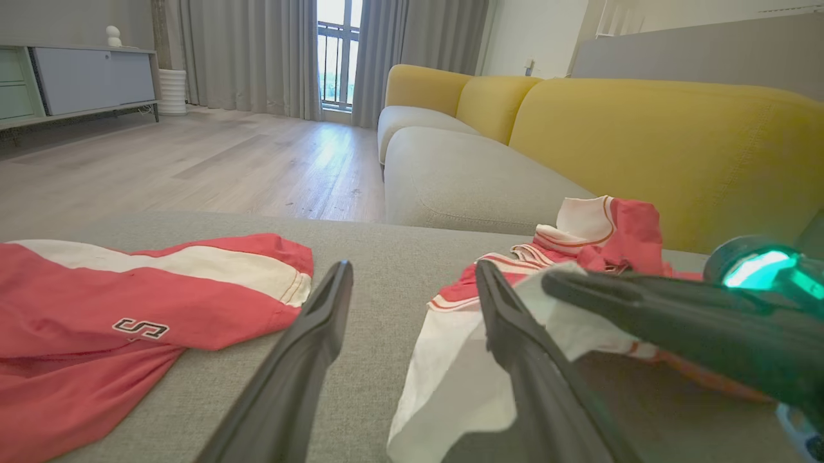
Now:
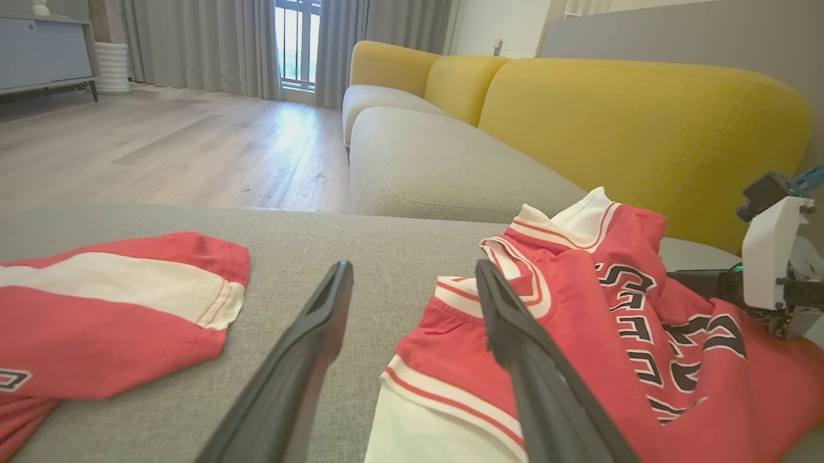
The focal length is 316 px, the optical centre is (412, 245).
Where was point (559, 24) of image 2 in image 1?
[591, 44]
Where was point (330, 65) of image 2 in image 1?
[367, 88]
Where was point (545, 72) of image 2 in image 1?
[575, 92]
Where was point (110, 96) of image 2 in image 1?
[169, 117]
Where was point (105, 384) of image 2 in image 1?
[218, 339]
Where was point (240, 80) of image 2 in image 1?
[284, 102]
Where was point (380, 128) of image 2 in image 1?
[415, 147]
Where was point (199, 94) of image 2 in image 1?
[247, 115]
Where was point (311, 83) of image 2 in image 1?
[349, 105]
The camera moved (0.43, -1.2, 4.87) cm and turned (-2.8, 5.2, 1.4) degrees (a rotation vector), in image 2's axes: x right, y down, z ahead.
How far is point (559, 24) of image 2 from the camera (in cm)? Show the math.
Same point in image 1: (591, 44)
Lens distortion: small
Corrected for the turn = (591, 44) rotated by (2.8, -5.2, -1.4) degrees = (555, 28)
Parallax in x = 555 - 559 = -4 px, too small to triangulate
Depth ≈ 150.4 cm
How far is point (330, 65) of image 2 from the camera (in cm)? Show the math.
Same point in image 1: (367, 88)
Lens distortion: small
Corrected for the turn = (367, 88) rotated by (2.8, -5.2, -1.4) degrees = (331, 67)
Parallax in y = 67 - 65 = 2 px, too small to triangulate
Depth ≈ 312.4 cm
